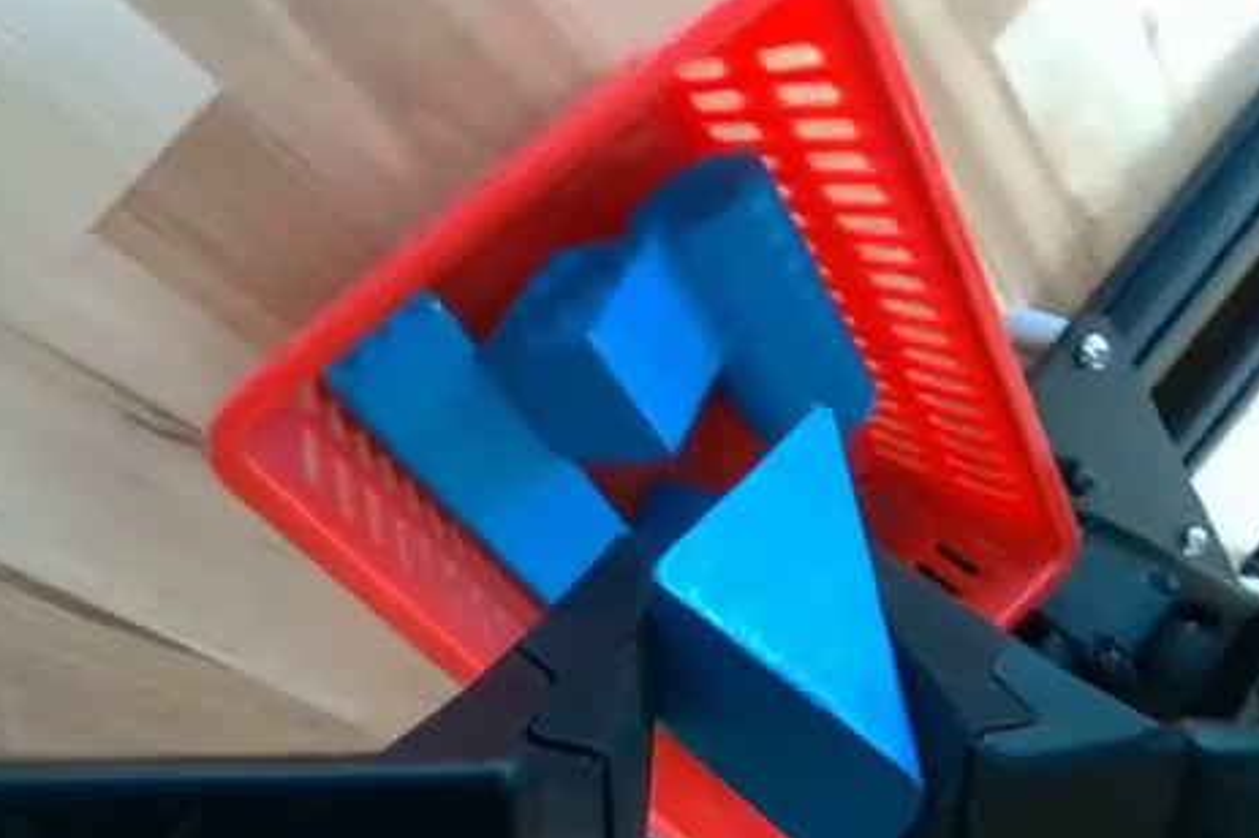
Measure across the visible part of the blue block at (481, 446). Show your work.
Physical size: about 2.2 cm
Opposite edges: (434, 492), (516, 413)
Apparent size = sqrt((516 - 434)^2 + (492 - 413)^2) = 114 px
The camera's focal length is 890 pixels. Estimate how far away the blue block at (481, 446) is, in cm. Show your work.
Distance from the camera = focal length * physical size / apparent size = 890 * 2.2 / 114 = 17.2 cm
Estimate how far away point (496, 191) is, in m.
0.114
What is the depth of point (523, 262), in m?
0.177
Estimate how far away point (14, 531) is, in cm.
15.4
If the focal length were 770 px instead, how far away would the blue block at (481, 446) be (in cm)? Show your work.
Distance from the camera = focal length * physical size / apparent size = 770 * 2.2 / 114 = 14.9 cm
